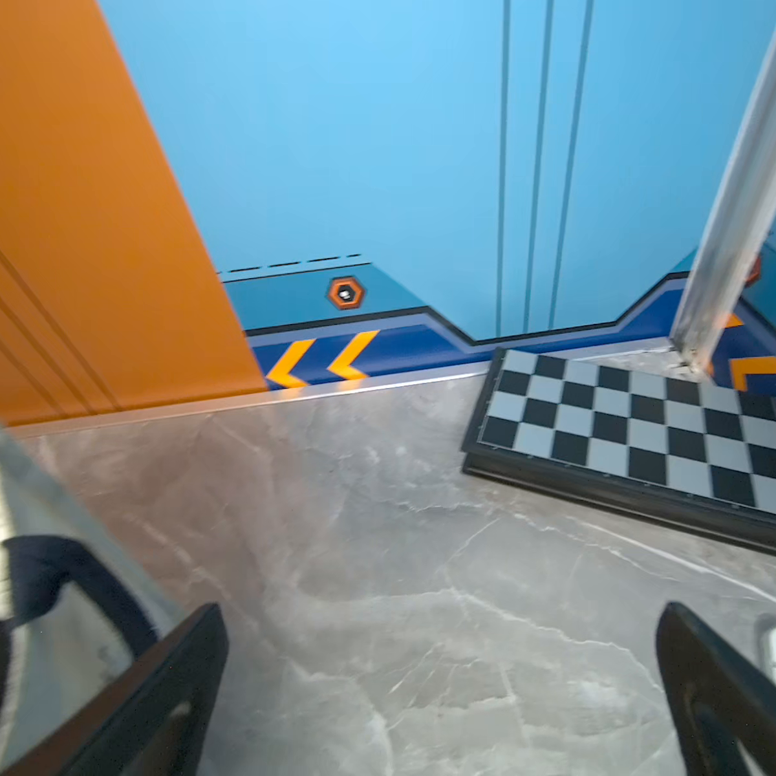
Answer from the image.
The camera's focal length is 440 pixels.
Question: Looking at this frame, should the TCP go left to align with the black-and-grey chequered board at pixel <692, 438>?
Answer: No

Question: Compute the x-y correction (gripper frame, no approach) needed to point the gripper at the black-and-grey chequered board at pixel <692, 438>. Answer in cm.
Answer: 24.9cm to the right; 15.4cm down

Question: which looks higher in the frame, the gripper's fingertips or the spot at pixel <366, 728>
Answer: The gripper's fingertips

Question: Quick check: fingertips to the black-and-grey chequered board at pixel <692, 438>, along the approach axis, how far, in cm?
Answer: 30.4cm

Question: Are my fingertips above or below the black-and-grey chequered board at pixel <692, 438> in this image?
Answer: Below

